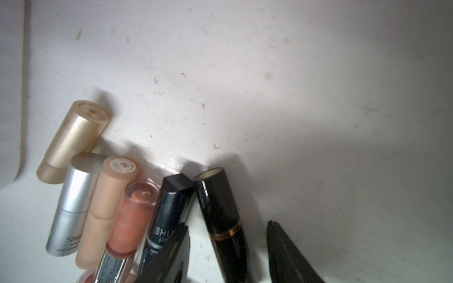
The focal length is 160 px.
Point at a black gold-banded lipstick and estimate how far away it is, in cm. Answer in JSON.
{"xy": [222, 213], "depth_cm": 8.6}
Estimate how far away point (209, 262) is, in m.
0.111
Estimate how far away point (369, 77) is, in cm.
7.7
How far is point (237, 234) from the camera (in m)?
0.088
